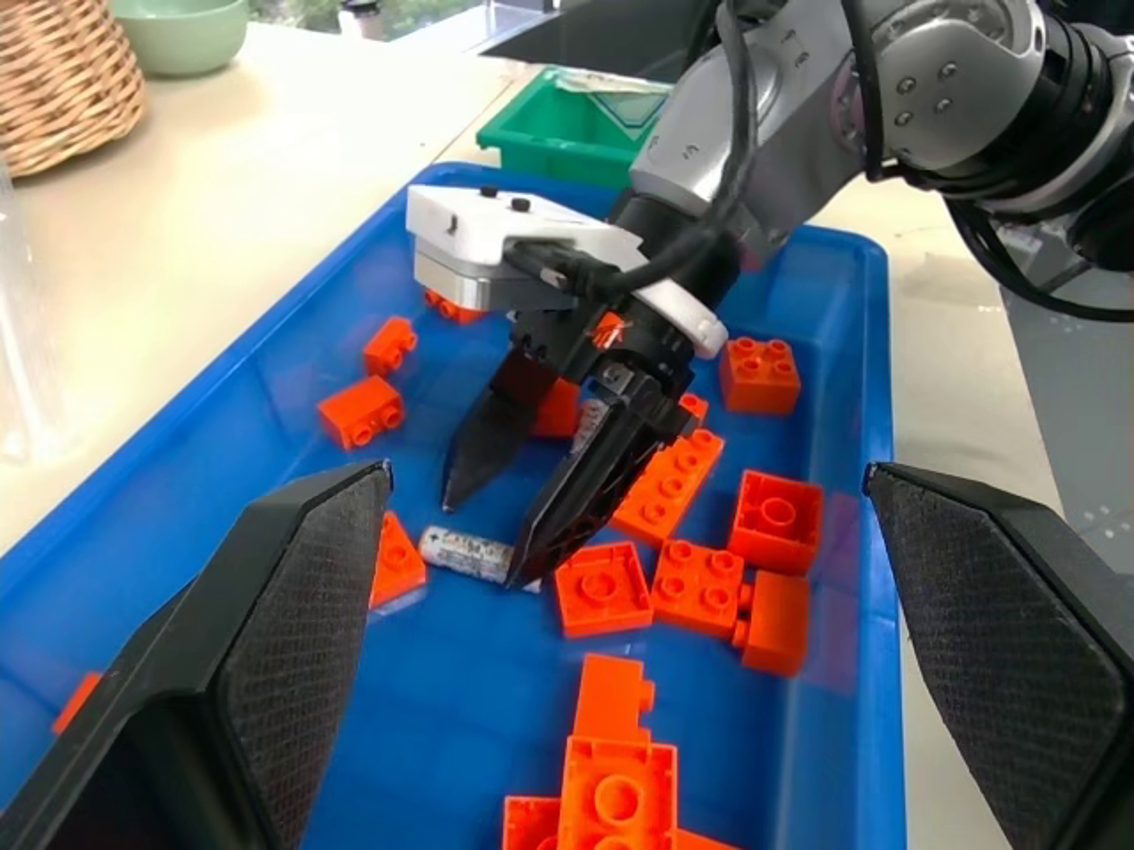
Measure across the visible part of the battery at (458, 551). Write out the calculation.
Real span ≈ 3.3 cm
Edges: (421, 541), (506, 565)
Span in the image = √((506 - 421)² + (565 - 541)²) = 88 px
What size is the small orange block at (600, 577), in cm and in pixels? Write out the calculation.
Real span ≈ 3.0 cm
Edges: (595, 545), (610, 631)
Span in the image = √((610 - 595)² + (631 - 545)²) = 87 px
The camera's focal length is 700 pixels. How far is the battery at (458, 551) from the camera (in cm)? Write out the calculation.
Depth = focal length · real span / span in the image = 700 · 3.3 / 88 = 26.2 cm
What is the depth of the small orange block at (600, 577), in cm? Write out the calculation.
Depth = focal length · real span / span in the image = 700 · 3.0 / 87 = 24.1 cm
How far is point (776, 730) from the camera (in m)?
0.212
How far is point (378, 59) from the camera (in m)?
0.658
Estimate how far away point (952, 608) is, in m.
0.080
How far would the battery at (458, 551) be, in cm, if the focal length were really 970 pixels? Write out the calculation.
Depth = focal length · real span / span in the image = 970 · 3.3 / 88 = 36.4 cm
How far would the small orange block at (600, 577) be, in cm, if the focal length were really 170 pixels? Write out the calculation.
Depth = focal length · real span / span in the image = 170 · 3.0 / 87 = 5.9 cm
